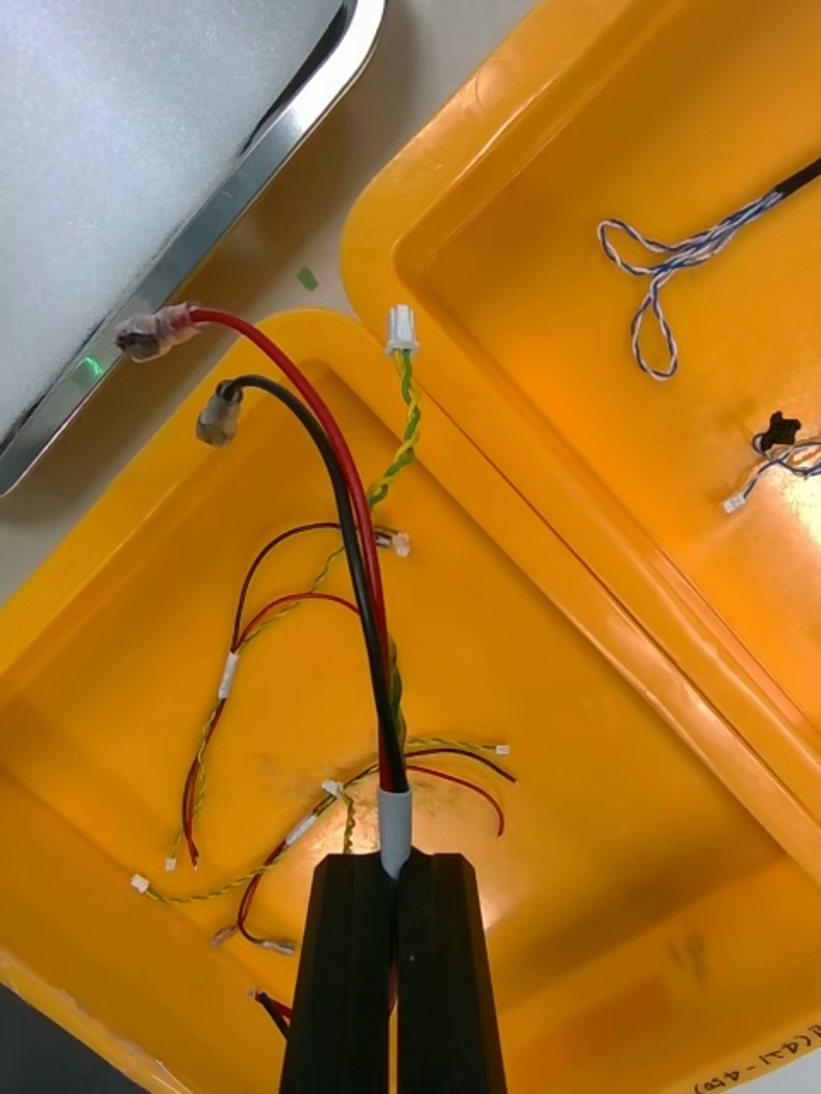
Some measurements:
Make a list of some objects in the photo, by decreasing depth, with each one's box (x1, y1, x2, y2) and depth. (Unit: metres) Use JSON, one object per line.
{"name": "yellow plastic tray", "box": [0, 313, 821, 1094], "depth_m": 0.333}
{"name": "blue white twisted cable", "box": [597, 188, 789, 381], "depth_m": 0.227}
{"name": "yellow plastic tray", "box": [344, 0, 821, 880], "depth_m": 0.221}
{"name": "silver metal tray", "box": [0, 0, 388, 496], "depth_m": 0.196}

